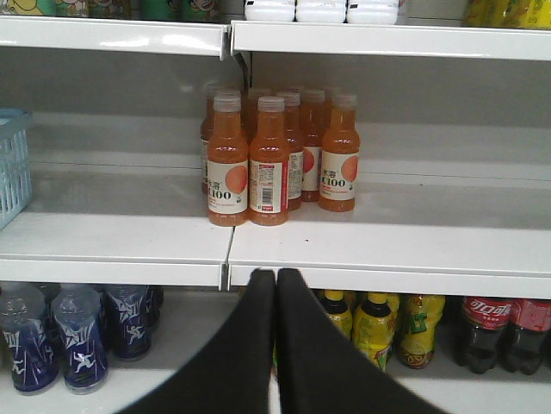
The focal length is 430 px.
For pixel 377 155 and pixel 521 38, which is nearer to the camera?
pixel 521 38

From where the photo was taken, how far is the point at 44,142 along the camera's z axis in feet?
2.829

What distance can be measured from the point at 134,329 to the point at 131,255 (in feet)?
0.887

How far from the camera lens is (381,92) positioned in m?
0.824

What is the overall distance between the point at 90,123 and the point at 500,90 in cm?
79.6

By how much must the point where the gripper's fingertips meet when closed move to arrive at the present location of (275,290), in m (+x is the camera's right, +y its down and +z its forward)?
(0.000, -0.007, -0.019)

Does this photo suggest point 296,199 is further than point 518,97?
No

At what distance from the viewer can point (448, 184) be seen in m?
0.879

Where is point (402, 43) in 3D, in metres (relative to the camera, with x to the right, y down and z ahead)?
(0.136, -0.160, 0.453)

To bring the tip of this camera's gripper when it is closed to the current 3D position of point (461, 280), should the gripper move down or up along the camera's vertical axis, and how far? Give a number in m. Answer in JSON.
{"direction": "down", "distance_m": 0.083}

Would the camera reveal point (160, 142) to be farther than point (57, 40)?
Yes

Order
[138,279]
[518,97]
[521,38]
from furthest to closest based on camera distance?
[518,97] → [138,279] → [521,38]

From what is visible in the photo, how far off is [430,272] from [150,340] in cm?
54.5

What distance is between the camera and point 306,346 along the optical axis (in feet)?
0.257

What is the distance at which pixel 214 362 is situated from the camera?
0.238ft

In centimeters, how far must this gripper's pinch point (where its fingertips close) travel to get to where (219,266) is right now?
45.6

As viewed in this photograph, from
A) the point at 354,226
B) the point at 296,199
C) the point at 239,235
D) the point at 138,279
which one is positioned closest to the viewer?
the point at 138,279

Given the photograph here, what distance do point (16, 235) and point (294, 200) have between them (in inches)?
16.55

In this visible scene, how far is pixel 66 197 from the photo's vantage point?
0.749 meters

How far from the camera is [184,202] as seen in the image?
749mm

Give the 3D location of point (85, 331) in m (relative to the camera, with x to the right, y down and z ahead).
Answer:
(-0.302, 0.220, 0.692)

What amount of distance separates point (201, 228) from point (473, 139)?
0.566 meters

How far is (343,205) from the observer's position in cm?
73.2

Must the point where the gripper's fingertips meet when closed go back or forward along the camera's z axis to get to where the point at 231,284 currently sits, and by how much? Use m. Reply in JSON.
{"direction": "forward", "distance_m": 0.446}

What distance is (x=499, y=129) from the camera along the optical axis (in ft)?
2.761

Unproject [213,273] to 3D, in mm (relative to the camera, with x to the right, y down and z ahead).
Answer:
(-80, 105, 569)

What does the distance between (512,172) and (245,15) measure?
0.642 metres
